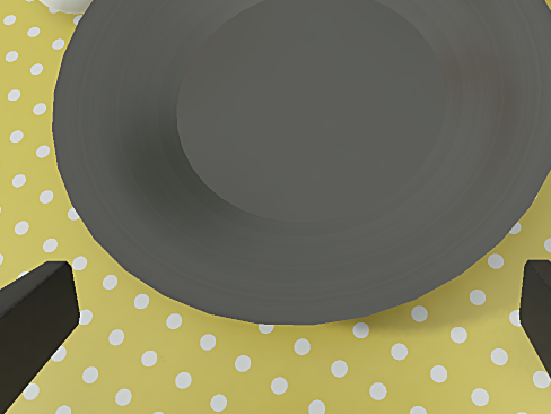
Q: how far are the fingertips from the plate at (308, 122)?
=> 4.0 inches.
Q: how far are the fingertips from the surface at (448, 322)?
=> 3.1 inches.
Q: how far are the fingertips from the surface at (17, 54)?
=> 7.4 inches.
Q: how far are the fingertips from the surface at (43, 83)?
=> 6.7 inches.
